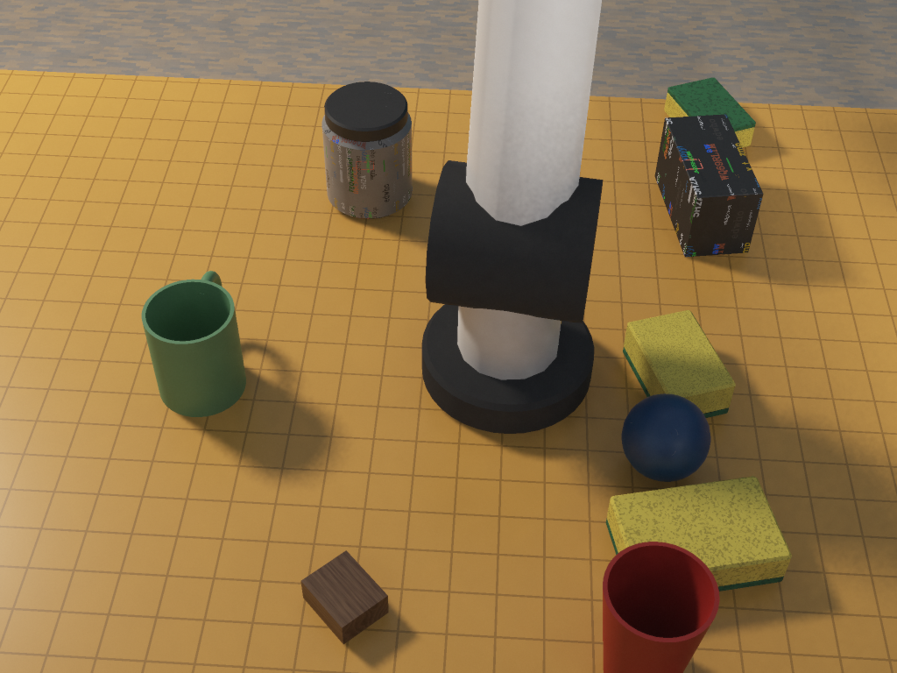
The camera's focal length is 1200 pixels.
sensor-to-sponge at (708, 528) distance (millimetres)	856
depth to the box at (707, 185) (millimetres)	1062
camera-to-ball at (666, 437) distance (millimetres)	879
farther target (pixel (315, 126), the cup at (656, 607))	pixel (315, 126)
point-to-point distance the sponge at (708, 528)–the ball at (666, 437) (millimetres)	72
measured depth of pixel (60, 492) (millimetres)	909
